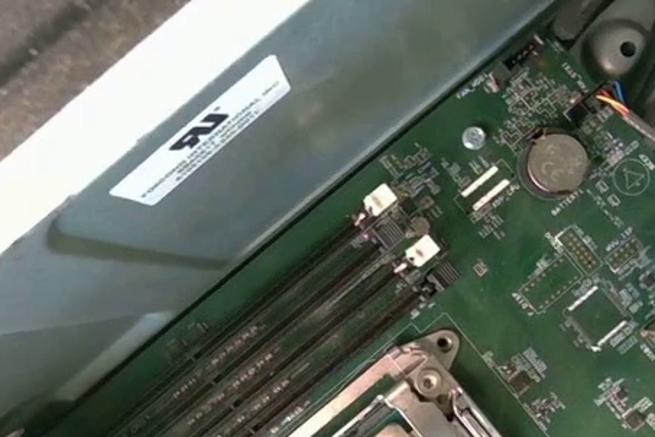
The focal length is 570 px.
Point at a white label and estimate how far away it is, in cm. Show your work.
Position in the image: (263, 86)
Endpoints: (130, 199), (281, 70)
Size in pixels = sqrt((281 - 130)^2 + (199 - 70)^2) = 199 px
Real size: about 2.9 cm
Depth = focal length * real size / size in pixels = 570 * 2.9 / 199 = 8.3 cm
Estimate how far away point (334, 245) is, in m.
0.19
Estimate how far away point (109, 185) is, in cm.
7.6
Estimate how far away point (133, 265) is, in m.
0.11
